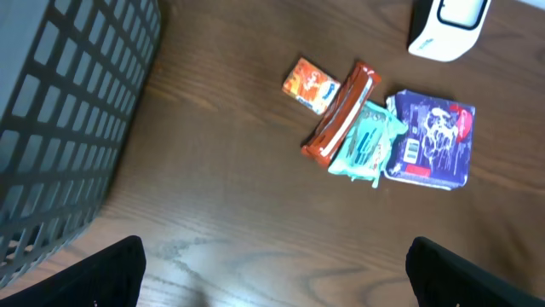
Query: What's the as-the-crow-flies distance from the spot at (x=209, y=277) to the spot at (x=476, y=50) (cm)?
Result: I'd say 59.7 cm.
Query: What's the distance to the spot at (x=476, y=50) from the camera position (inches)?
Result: Looks like 19.5 in.
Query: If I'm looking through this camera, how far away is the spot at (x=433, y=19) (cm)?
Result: Its depth is about 41.2 cm.
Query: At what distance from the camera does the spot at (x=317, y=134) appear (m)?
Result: The spot at (x=317, y=134) sits about 0.431 m away.
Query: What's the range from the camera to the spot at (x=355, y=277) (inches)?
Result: The spot at (x=355, y=277) sits about 17.1 in away.
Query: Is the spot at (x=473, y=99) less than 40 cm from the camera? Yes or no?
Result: no
